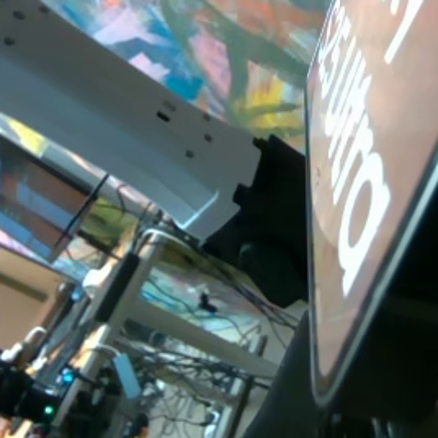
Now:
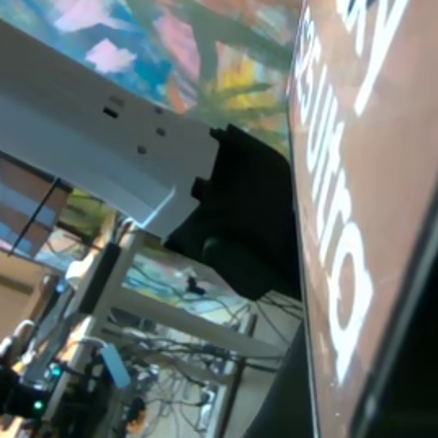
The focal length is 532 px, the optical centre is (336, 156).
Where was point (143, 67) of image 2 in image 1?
[174, 82]
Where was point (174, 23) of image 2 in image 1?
[208, 41]
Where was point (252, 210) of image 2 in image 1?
[289, 217]
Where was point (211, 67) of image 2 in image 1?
[241, 86]
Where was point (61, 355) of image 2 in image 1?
[74, 361]
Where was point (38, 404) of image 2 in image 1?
[48, 409]
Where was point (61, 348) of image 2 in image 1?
[74, 355]
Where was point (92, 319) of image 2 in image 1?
[107, 327]
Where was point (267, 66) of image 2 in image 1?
[295, 87]
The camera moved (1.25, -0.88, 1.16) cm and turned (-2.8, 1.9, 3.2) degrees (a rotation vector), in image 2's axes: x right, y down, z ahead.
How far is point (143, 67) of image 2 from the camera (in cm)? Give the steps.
In image 1: (174, 82)
Lens distortion: small
Without the rotation = (174, 82) rotated by (2.8, -1.9, -3.2) degrees = (148, 64)
Shift in x = 148 - 143 = 5 px, too small to triangulate
Estimated depth ≈ 126.4 cm
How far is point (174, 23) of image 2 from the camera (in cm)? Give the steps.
In image 1: (208, 41)
Lens distortion: small
Without the rotation = (208, 41) rotated by (2.8, -1.9, -3.2) degrees = (180, 20)
Shift in x = 180 - 174 = 6 px, too small to triangulate
Estimated depth ≈ 111.3 cm
